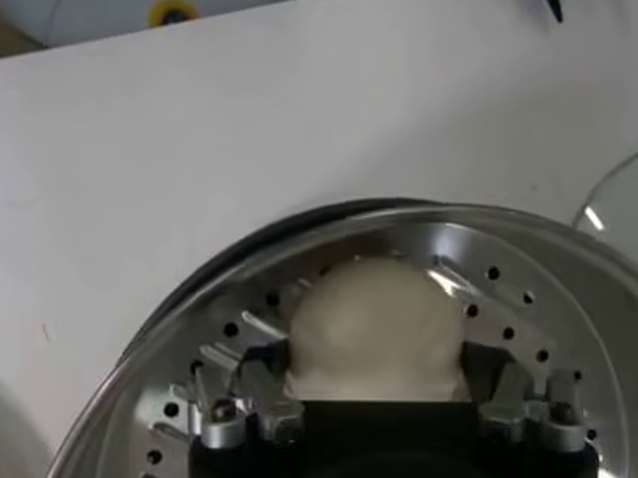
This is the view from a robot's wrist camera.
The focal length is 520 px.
Operator: the depth at the point at (57, 110)? Tell me briefly.
Robot: 37.1 cm.
Operator: From this vantage point, how far off is the point at (143, 402)? Answer in a sentence.
Robot: It's roughly 23.6 cm from the lens.
Operator: Compute the depth of the point at (19, 78) in camera coordinates. Tell me briefly.
Robot: Close to 36.7 cm.
Operator: How much distance separates the camera from the point at (344, 225)? Tell me briefly.
Robot: 21.0 cm or so.
Operator: Quick one: depth of the point at (596, 356)? Tell me briefly.
Robot: 27.2 cm or so.
